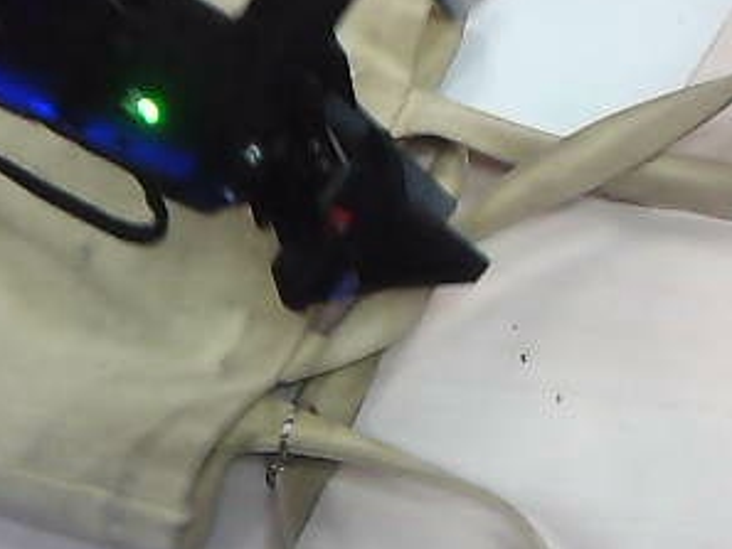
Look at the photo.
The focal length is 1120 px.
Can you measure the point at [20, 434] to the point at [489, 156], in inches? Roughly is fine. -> 9 inches
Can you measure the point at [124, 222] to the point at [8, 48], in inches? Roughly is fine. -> 7 inches
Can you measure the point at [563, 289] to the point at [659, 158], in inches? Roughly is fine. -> 3 inches
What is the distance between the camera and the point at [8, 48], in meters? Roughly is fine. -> 0.32 meters
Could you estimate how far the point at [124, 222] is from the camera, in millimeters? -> 493 millimeters
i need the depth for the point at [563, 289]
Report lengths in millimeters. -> 464 millimeters
